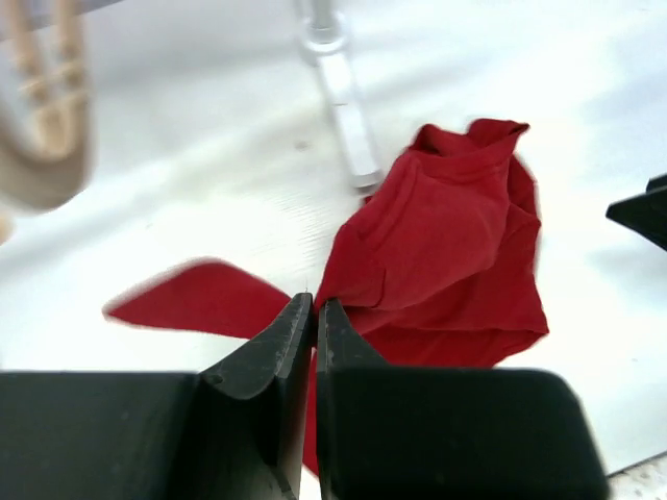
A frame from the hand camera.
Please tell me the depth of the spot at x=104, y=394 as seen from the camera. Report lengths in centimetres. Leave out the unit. 3.3
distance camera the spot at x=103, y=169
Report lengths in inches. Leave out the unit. 18.5
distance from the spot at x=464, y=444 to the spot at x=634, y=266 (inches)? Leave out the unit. 20.2
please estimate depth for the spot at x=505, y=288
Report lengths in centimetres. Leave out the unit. 38.8
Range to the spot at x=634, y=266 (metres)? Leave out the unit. 0.432
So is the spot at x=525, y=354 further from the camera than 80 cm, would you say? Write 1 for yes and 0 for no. 0
